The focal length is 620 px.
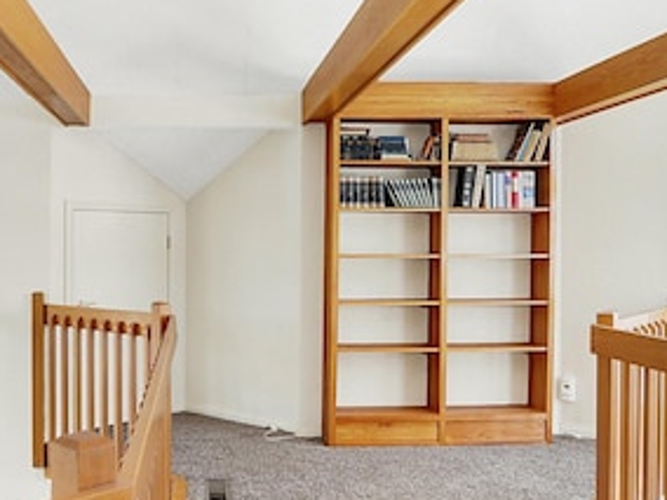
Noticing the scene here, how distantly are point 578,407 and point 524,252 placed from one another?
107 centimetres

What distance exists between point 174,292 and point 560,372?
2686 mm

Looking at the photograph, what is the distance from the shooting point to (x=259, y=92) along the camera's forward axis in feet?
12.6

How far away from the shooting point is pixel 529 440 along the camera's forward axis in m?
3.99

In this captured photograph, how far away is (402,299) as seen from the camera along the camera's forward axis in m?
3.99

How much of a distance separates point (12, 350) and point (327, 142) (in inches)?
92.2

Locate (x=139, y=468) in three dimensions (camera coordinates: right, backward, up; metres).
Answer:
(-0.34, -1.03, -0.38)

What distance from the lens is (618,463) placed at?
115 inches

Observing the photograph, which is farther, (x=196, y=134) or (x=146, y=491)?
(x=196, y=134)

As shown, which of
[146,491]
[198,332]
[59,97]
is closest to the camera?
[146,491]

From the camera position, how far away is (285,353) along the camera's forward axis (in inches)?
159

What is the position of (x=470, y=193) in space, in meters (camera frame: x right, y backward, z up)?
(0.76, -3.95, 0.33)

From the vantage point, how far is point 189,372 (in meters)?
4.60

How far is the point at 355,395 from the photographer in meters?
3.99

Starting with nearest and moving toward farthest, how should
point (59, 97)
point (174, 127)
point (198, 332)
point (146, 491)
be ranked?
1. point (146, 491)
2. point (59, 97)
3. point (174, 127)
4. point (198, 332)

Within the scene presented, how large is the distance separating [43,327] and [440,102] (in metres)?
2.72

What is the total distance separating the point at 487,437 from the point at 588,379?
86cm

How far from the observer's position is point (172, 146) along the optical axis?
4105 millimetres

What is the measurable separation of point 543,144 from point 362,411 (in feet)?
6.33

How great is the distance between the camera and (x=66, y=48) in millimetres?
3167

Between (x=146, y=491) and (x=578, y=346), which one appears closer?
(x=146, y=491)

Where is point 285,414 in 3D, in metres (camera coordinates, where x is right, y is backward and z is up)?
(-0.34, -4.02, -1.07)

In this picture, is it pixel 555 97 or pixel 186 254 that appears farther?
pixel 186 254
